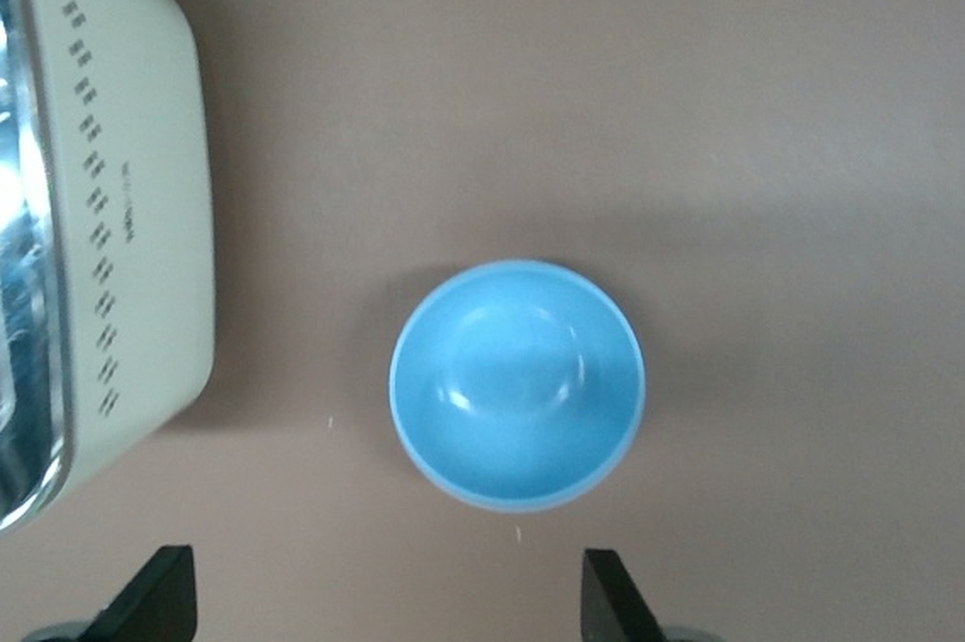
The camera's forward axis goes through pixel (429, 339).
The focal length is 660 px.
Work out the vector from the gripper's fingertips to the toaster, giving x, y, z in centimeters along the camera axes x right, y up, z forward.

(-11.8, 10.1, 5.5)

